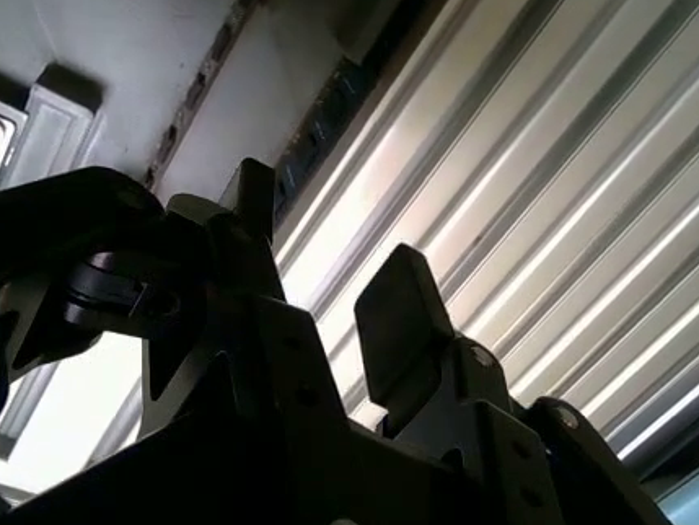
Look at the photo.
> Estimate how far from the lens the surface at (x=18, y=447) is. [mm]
The surface at (x=18, y=447) is at a depth of 258 mm.
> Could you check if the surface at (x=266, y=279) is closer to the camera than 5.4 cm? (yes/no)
No.
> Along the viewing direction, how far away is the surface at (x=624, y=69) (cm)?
From where the picture was taken, the surface at (x=624, y=69) is about 21.1 cm away.
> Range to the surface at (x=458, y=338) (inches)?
Relative to the camera, the surface at (x=458, y=338) sits at a depth of 4.9 in.
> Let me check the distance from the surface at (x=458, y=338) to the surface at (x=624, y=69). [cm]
The real-world distance between the surface at (x=458, y=338) and the surface at (x=624, y=69) is approximately 13.2 cm.
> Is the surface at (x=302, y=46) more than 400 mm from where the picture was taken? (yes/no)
No.
